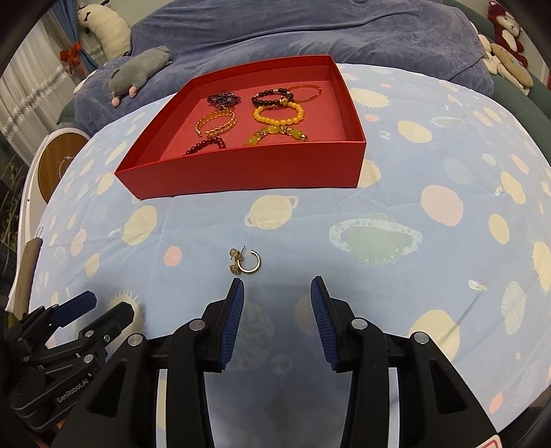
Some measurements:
I want to know how far the point at column 408, row 236 is from the camera.
A: 0.068 metres B: 0.293 metres C: 0.141 metres D: 0.610 metres
Answer: C
Which of these two is further from the camera: the point at column 260, row 247, the point at column 179, row 98?
A: the point at column 260, row 247 B: the point at column 179, row 98
Answer: B
Estimate the distance from the camera to the point at column 174, row 136.
A: 0.268 metres B: 0.514 metres
Answer: A
Between the point at column 357, row 345 and the point at column 324, row 209, which is nearer the lens?
A: the point at column 324, row 209 B: the point at column 357, row 345
Answer: B
Does the point at column 221, row 280 sit beyond the 0.2 metres mark from the camera?
A: No B: Yes
Answer: A
